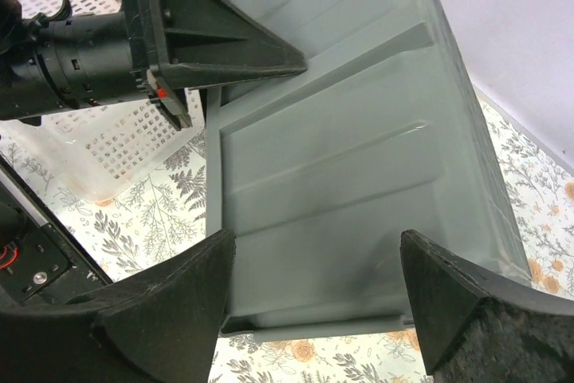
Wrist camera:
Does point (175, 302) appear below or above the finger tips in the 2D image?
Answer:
below
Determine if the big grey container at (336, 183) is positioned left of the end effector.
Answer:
nope
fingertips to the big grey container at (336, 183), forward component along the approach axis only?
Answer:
1.8 inches
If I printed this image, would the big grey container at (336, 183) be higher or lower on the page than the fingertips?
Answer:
higher
